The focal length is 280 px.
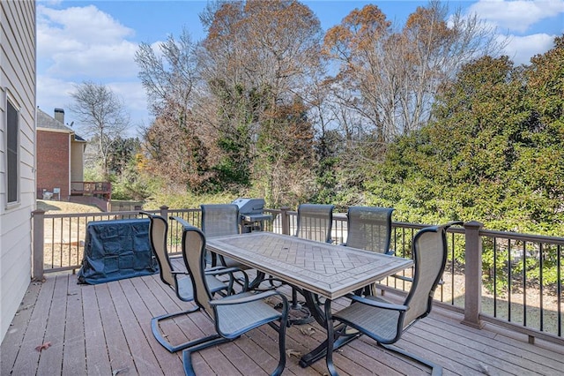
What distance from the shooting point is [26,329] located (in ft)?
8.63

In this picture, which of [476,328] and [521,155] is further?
[521,155]

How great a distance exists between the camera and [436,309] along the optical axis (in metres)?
3.10

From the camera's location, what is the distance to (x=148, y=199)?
12672 mm

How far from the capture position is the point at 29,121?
403cm

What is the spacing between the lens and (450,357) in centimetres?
219

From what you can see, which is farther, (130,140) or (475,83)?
(130,140)

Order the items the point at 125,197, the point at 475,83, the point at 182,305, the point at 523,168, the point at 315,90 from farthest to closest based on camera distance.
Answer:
the point at 125,197, the point at 315,90, the point at 475,83, the point at 523,168, the point at 182,305

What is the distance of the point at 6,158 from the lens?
2611 millimetres

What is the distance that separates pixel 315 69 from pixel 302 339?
10.3 meters

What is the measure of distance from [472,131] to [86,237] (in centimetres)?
776

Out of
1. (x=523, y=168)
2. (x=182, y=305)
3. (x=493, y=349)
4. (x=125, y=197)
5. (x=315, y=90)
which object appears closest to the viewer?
(x=493, y=349)

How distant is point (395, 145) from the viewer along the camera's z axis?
8.21m

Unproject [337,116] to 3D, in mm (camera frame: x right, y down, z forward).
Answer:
(2133, -2748, 11023)

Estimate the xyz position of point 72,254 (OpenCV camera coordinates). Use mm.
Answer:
(-5364, 1705, 7293)

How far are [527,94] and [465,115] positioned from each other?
1.13 m

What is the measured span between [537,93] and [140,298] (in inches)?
303

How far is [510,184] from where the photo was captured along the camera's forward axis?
576 centimetres

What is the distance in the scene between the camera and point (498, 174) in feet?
19.5

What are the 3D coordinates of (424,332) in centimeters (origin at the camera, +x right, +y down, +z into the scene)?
(131, 132, 261)

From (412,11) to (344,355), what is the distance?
10674mm

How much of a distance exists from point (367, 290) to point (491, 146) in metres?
5.41

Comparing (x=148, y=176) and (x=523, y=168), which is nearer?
(x=523, y=168)
